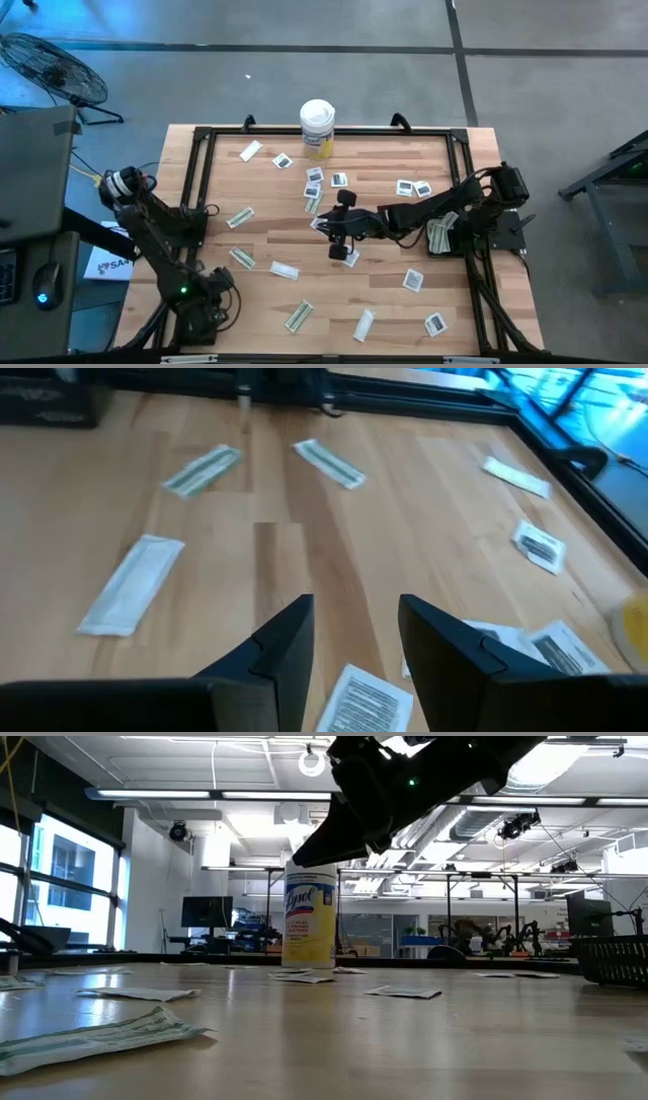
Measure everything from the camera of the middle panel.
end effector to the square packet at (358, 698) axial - 70 millimeters
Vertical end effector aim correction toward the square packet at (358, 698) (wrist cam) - down
